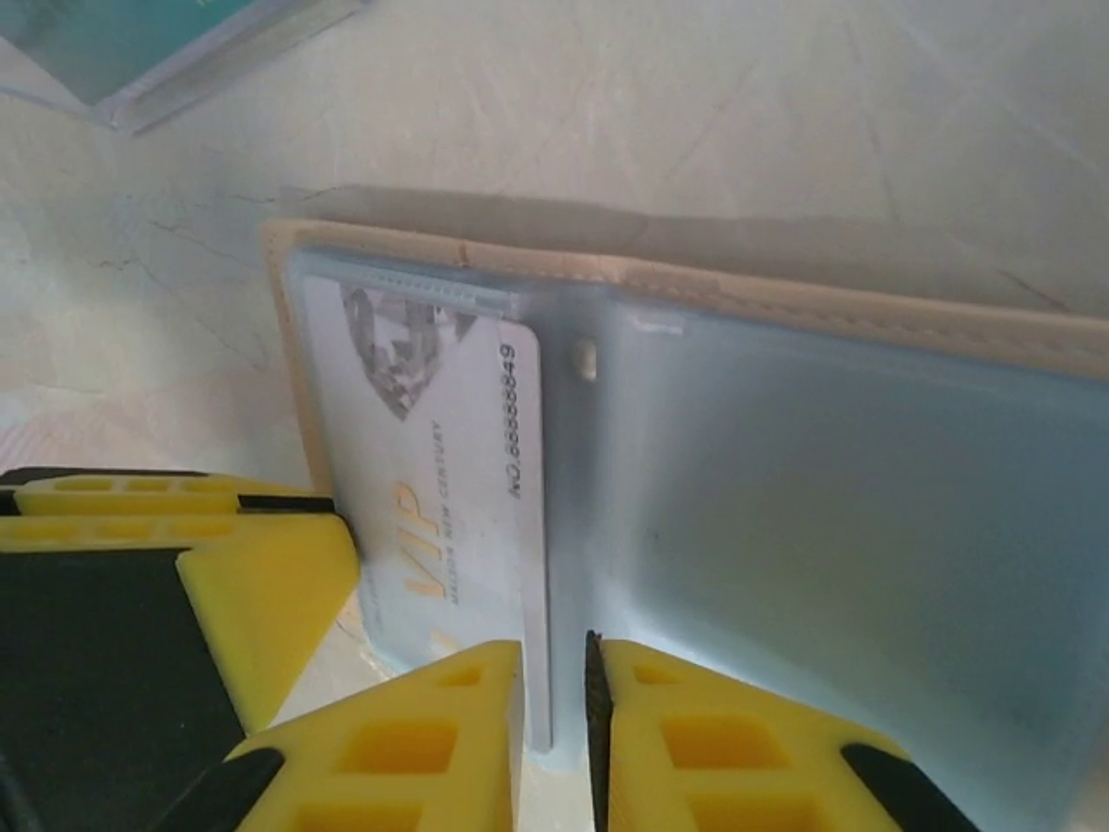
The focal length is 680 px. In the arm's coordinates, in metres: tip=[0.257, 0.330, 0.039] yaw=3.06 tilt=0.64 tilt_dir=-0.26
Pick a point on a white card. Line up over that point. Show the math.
White card: at (454, 468)
Where the gripper would land: (656, 578)
Offset right in the picture ≈ -0.032 m
Offset up in the picture ≈ 0.017 m
Picture right, in the arm's axes = (cos(yaw), sin(yaw)) = (cos(3.06), sin(3.06)) = (-0.997, 0.082)
Picture up, in the arm's axes = (-sin(yaw), cos(yaw)) = (-0.082, -0.997)
Move = offset right × picture right + offset up × picture up = -0.032 × (-0.997, 0.082) + 0.017 × (-0.082, -0.997) = (0.031, -0.020) m
Goal = tip + move = (0.257, 0.330) + (0.031, -0.020) = (0.288, 0.310) m
Distance to move = √(0.031² + (-0.020)²) = 0.037 m
Lined up before the move (within 0.02 m)? 0.037 ≥ 0.02, so no
